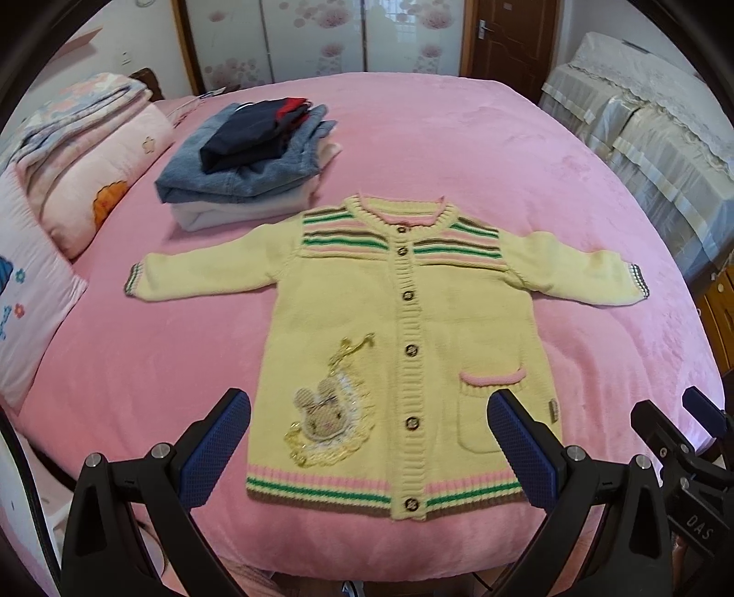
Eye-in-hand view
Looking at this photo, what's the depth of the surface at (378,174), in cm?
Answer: About 46.9 cm
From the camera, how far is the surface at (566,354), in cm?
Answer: About 27.0 cm
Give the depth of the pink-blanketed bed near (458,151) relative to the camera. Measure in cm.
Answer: About 51.5 cm
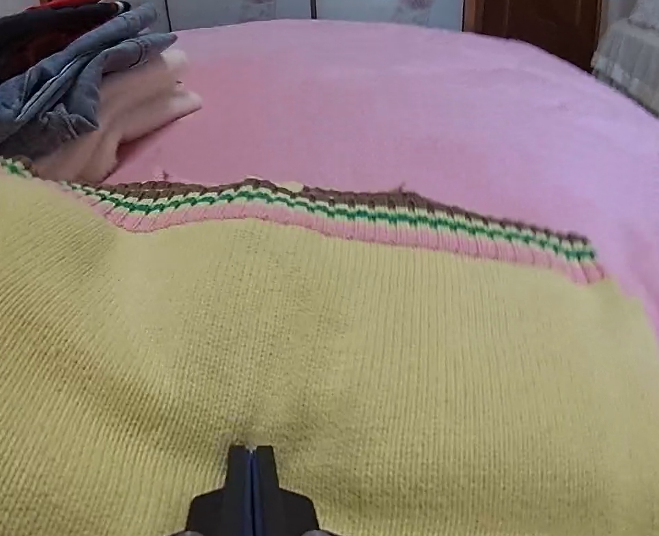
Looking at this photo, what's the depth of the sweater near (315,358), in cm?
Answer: About 11.7 cm
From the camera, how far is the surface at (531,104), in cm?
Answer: About 45.8 cm
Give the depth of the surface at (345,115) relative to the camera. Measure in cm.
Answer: About 35.4 cm
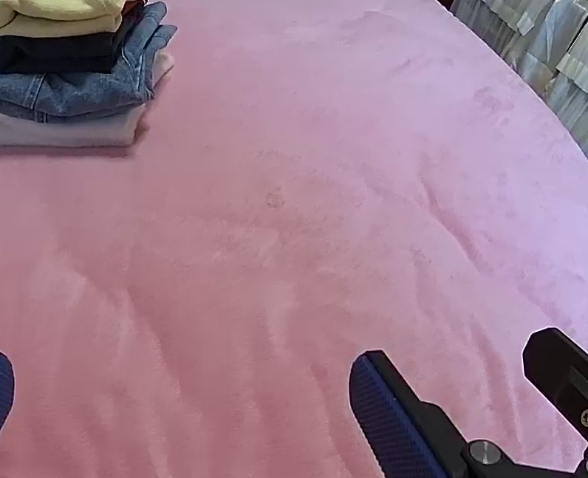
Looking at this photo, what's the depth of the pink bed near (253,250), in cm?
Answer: About 42.2 cm
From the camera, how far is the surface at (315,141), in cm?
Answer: About 57.7 cm
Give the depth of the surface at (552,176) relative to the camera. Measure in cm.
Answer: About 67.5 cm
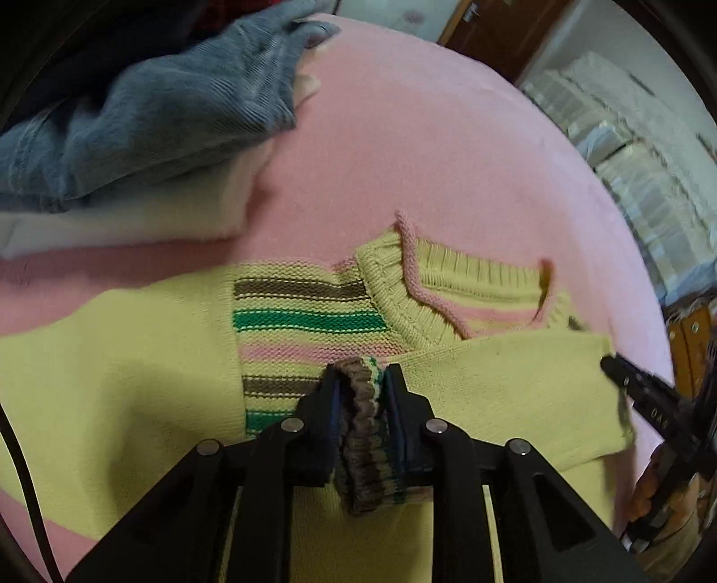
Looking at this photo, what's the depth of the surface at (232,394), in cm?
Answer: About 8.6 cm
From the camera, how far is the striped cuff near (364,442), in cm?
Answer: About 9.0 cm
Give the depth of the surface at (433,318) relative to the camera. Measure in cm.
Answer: About 12.4 cm
